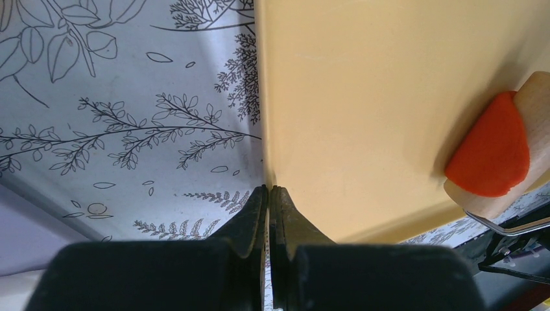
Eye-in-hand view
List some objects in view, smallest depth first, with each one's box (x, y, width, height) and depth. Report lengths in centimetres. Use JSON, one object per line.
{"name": "wooden rolling pin", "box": [444, 71, 106, 148], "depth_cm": 16.0}
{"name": "orange dough", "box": [445, 91, 85, 107], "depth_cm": 17.3}

